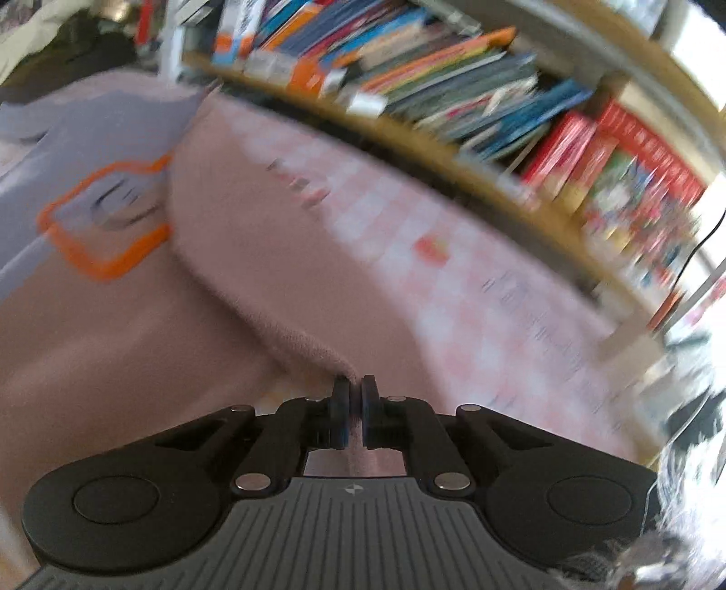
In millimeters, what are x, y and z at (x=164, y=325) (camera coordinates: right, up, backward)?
(-112, -14, -180)

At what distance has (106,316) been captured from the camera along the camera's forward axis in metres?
0.166

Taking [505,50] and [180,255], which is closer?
[180,255]

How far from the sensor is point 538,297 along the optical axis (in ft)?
1.092

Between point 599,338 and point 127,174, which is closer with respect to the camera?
point 127,174

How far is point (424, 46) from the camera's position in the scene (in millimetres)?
367

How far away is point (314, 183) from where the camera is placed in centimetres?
33.1

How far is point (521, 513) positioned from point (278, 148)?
401 mm

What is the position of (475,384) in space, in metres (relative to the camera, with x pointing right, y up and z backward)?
(0.089, -0.059, -0.231)

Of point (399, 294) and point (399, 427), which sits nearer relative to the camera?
point (399, 427)

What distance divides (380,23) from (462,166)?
0.240m

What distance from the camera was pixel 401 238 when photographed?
315 millimetres

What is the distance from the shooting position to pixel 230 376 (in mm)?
165

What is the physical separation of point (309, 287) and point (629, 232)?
43.3cm

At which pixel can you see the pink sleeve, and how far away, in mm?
(282, 291), 185 mm

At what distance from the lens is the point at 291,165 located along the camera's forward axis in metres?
0.344

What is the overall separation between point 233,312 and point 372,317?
0.077 meters

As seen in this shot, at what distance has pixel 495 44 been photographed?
1.076ft
